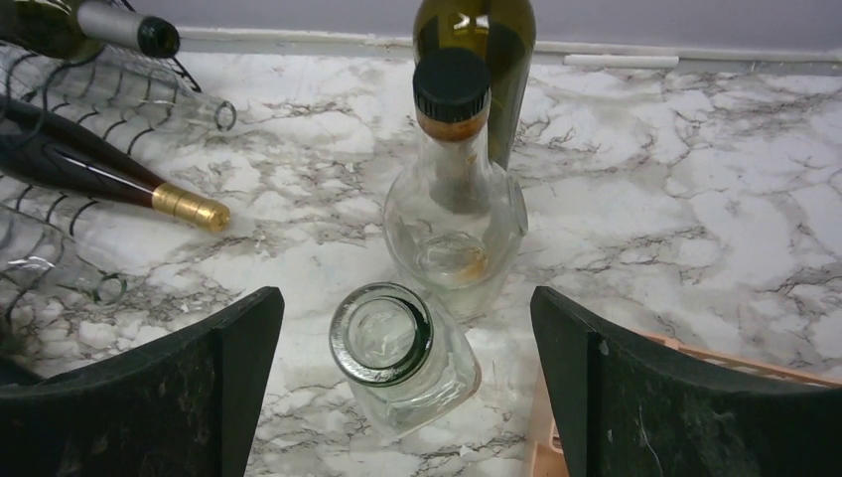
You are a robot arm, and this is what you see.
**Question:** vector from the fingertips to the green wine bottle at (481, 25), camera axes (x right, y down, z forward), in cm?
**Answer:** (3.6, -13.3, 7.9)

